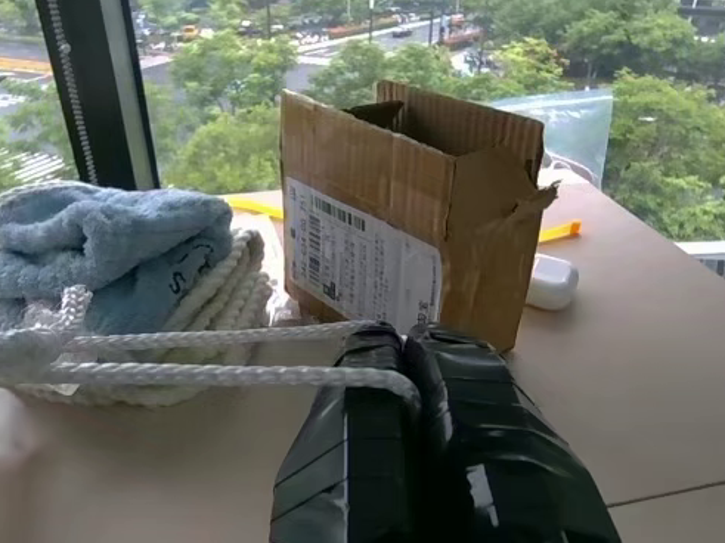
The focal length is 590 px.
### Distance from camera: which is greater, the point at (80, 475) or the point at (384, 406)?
the point at (80, 475)

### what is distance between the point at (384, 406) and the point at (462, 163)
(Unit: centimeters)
21 centimeters

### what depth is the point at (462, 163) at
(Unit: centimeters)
27 centimeters

